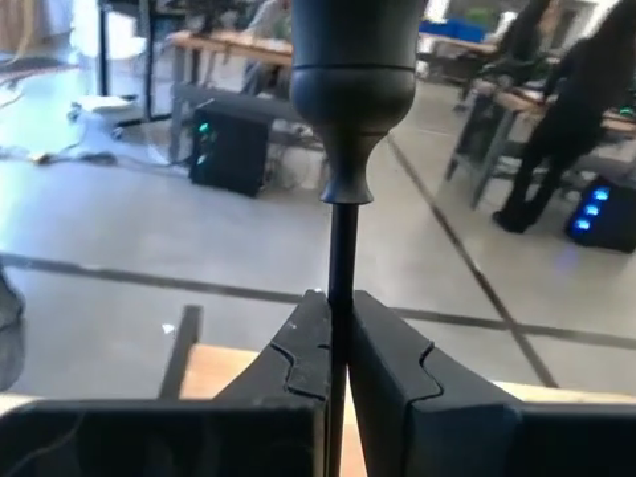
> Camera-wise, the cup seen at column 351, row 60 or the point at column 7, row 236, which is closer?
Looks like the cup seen at column 351, row 60.
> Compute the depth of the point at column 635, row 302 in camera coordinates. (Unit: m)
2.663 m, roughly.
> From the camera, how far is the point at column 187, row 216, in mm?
Maybe 2439 mm.
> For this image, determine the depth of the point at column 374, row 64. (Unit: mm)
81 mm.
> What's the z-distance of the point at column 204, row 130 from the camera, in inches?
Looks like 103.5 in.
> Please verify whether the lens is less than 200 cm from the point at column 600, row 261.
No
